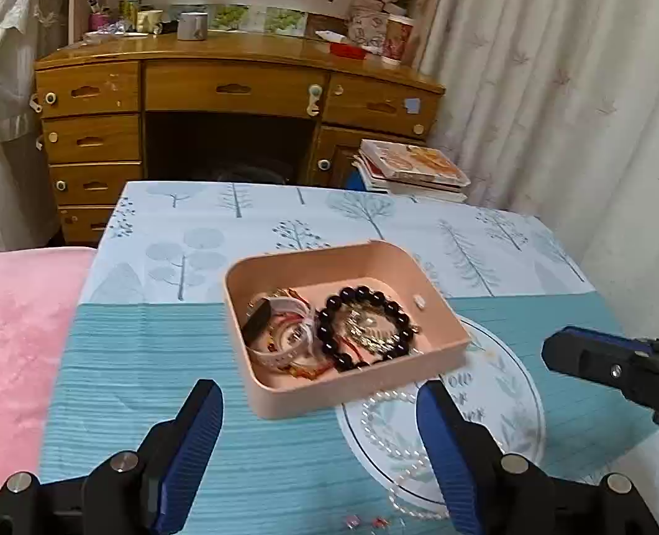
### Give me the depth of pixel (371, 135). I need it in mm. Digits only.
1068

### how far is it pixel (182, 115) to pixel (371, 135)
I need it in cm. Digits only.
62.7

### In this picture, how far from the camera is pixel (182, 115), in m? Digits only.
1.141

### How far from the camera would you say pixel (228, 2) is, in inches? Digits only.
44.9

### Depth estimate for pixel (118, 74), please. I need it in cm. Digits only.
80.0

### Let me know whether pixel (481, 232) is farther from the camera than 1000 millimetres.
No.

